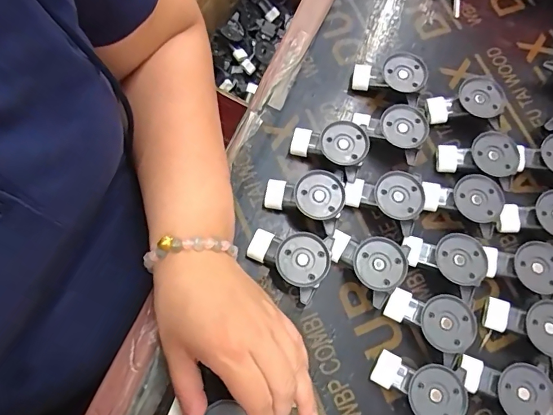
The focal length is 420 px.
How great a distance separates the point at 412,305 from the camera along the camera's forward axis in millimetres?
344

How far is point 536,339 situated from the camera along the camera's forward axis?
13.40 inches

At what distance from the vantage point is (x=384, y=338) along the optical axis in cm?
35.2

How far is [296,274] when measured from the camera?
1.103 ft

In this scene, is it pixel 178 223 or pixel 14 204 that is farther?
pixel 178 223

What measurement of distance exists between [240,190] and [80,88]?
16.8 centimetres

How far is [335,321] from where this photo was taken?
353 millimetres

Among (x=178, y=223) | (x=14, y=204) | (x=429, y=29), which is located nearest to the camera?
(x=14, y=204)

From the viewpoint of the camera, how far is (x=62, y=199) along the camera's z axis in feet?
0.829

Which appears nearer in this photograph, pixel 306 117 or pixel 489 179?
pixel 489 179

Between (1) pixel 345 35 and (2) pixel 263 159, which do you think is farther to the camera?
(1) pixel 345 35

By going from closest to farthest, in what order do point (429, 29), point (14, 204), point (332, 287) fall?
point (14, 204)
point (332, 287)
point (429, 29)

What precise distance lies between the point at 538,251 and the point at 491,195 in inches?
2.32

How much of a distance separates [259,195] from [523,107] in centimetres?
28.9

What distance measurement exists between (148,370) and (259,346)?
0.104m

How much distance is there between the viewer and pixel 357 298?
361 millimetres

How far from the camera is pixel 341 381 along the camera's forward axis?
33.8 cm

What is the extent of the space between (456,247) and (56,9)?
32.6 centimetres

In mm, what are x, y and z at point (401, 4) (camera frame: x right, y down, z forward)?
(135, -218, 456)

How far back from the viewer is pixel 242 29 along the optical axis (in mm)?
772

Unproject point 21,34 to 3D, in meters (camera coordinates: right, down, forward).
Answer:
(-0.126, -0.086, 0.209)

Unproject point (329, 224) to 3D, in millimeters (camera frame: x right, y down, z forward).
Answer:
(46, 14, 364)

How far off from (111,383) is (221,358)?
10.8 cm
